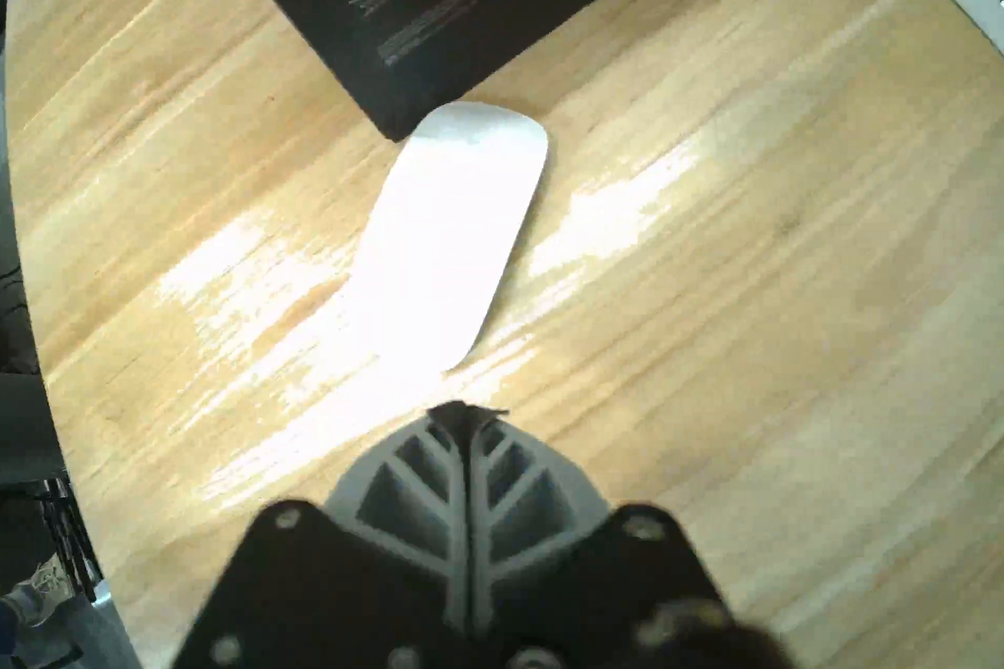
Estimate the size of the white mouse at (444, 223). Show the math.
Actual size ≈ 10.9 cm
Edges: (392, 358), (491, 105)
Size in pixels = √((491 − 392)² + (358 − 105)²) = 272 px
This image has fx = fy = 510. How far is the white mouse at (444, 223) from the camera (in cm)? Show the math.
Distance from the camera = focal length × actual size / size in pixels = 510 × 10.9 / 272 = 20.4 cm
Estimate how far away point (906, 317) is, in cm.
16.8
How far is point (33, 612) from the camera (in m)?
0.87
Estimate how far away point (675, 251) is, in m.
0.19
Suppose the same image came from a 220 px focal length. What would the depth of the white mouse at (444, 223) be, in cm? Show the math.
Distance from the camera = focal length × actual size / size in pixels = 220 × 10.9 / 272 = 8.8 cm
